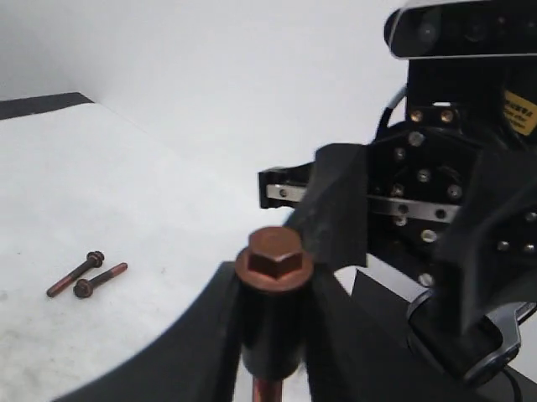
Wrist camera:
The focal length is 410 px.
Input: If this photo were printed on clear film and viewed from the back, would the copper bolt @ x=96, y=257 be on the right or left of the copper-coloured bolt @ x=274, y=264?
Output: right
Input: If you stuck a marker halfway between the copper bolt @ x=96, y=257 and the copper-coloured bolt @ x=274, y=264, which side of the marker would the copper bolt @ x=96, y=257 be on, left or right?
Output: left
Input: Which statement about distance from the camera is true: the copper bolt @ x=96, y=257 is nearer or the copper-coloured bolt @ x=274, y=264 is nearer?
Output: the copper-coloured bolt is nearer
